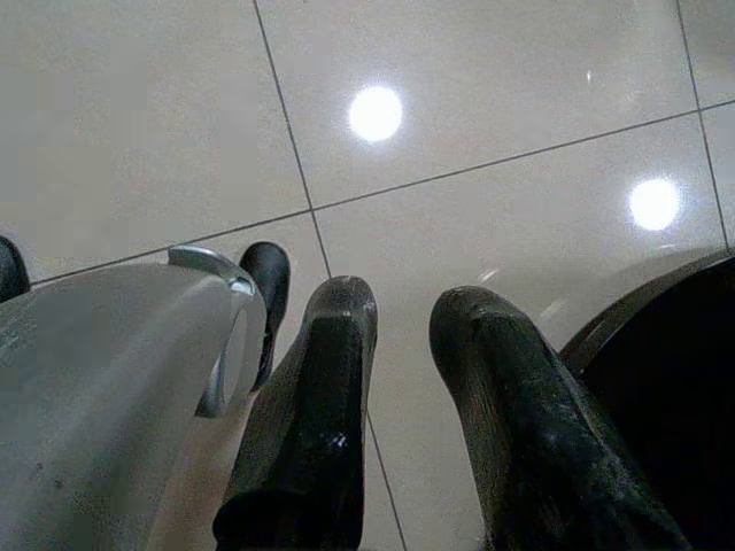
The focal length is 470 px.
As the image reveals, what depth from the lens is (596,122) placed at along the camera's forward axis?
2.087ft

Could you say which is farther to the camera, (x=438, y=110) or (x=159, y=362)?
(x=438, y=110)

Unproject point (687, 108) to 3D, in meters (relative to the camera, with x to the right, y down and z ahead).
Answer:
(0.446, -0.226, 0.649)

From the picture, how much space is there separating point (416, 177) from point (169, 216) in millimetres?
317

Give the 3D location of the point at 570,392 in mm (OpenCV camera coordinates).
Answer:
(28, 17, 64)

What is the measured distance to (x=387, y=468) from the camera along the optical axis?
594mm

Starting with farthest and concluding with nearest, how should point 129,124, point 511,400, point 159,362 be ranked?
point 129,124 → point 159,362 → point 511,400

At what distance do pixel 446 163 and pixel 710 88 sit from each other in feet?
1.296

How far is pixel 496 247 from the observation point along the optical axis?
619mm

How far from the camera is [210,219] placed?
585 mm

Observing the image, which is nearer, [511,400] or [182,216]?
[511,400]

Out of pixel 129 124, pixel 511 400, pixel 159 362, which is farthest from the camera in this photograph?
pixel 129 124

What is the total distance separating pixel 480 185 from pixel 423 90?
146 mm

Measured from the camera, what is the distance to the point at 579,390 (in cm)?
6.5

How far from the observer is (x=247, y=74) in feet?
1.927

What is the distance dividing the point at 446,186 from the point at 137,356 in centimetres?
53.4

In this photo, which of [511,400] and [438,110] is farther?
[438,110]

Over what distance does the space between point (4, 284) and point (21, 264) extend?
35 mm

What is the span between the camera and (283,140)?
1.945ft

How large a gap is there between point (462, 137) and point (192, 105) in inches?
13.70

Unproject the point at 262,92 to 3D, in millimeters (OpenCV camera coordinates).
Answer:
(-135, -226, 590)

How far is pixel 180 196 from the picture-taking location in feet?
1.901

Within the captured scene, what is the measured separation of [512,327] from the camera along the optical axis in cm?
7.4
